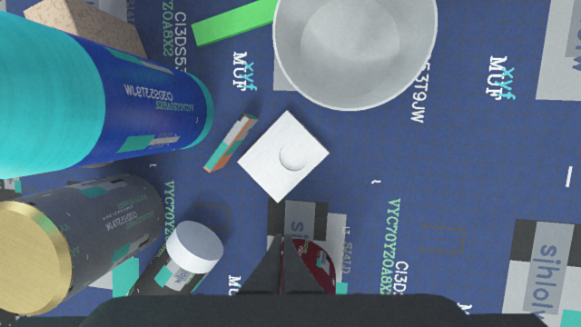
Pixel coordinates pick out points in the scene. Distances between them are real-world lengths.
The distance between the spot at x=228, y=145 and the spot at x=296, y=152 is 0.056 m.
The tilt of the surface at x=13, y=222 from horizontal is 0°.
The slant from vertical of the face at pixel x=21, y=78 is 26°.
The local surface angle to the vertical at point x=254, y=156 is 90°.
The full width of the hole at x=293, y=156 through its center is 0.025 m.
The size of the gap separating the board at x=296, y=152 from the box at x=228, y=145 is 0.009 m.
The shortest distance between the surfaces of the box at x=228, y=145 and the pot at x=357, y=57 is 0.044 m.
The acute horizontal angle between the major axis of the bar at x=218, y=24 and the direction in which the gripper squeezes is 15°.
